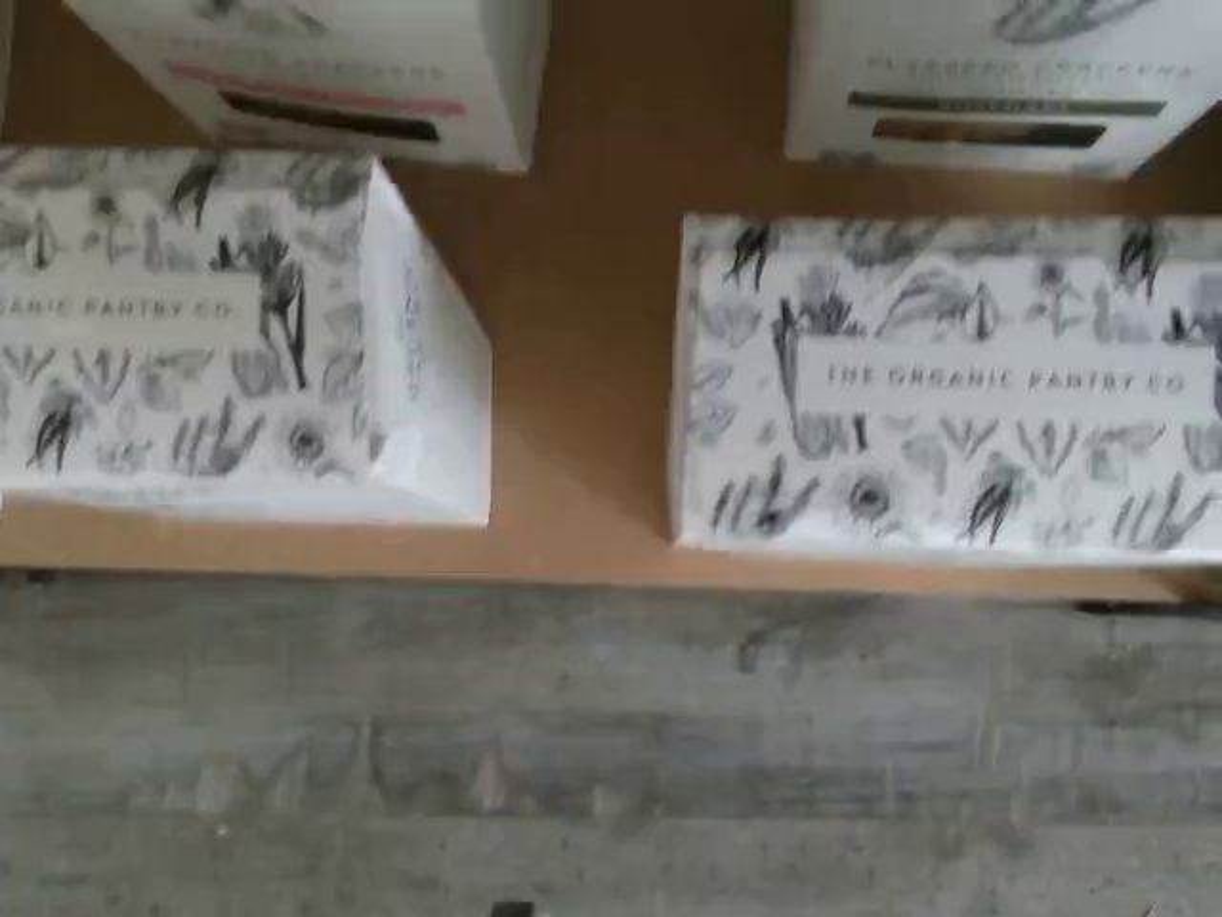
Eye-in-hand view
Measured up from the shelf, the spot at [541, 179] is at 0 centimeters.
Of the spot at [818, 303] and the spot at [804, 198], the spot at [804, 198] is lower.
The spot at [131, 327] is 19 centimeters above the shelf.
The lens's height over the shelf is 41 centimeters.
